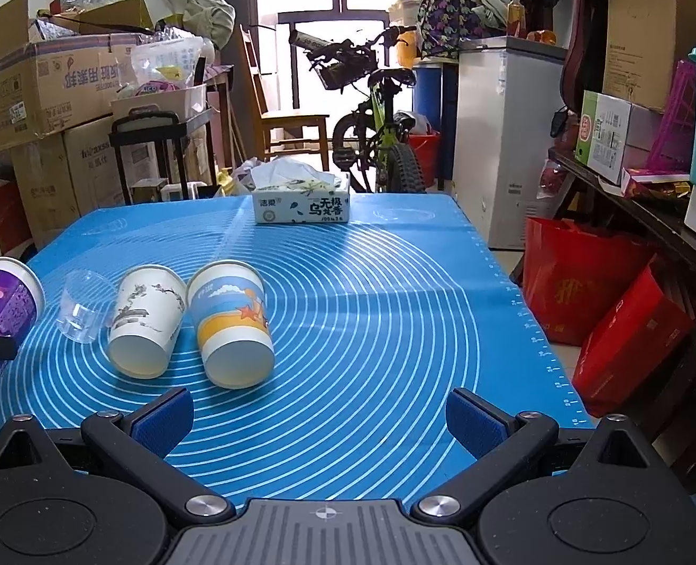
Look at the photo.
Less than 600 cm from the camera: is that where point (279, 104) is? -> Yes.
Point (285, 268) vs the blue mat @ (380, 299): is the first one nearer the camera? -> No.
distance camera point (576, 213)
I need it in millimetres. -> Approx. 1081 mm.
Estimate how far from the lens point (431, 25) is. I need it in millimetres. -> Approx. 1640 mm.
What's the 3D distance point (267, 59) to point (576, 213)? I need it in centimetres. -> Approx. 206.1 cm.
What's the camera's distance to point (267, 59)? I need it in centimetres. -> Approx. 221.0 cm.
